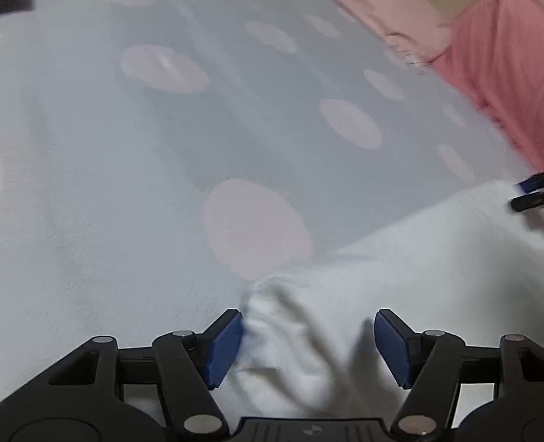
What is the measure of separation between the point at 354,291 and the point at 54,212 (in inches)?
5.37

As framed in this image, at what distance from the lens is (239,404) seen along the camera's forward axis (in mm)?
116

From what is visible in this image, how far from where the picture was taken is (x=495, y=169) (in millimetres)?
451

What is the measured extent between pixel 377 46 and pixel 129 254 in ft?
1.810

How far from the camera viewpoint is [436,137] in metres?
0.388

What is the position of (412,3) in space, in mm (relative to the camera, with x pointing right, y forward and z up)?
(289, 639, 474)

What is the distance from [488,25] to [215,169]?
2.451 feet

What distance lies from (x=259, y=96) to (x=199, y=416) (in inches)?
8.71

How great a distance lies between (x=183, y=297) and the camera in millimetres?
130

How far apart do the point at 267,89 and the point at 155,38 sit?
93 mm

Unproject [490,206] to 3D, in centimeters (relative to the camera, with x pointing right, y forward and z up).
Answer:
(23.4, 34.0, 1.8)

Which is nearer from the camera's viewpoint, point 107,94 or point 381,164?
point 107,94

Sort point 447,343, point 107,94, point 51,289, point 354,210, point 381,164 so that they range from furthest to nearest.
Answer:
point 381,164 → point 354,210 → point 107,94 → point 51,289 → point 447,343

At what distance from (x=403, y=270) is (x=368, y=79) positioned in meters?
0.277

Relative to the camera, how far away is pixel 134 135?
168 millimetres

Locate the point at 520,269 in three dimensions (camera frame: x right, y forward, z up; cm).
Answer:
(24.0, 29.0, -4.6)

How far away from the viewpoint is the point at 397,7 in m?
0.611

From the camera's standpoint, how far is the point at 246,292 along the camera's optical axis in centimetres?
14.4

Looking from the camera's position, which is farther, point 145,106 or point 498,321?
point 498,321

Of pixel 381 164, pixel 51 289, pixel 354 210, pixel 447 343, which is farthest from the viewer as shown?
pixel 381 164

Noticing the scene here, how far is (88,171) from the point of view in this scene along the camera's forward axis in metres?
0.142

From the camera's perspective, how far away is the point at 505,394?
0.056 metres

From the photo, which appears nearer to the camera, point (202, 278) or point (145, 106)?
point (202, 278)
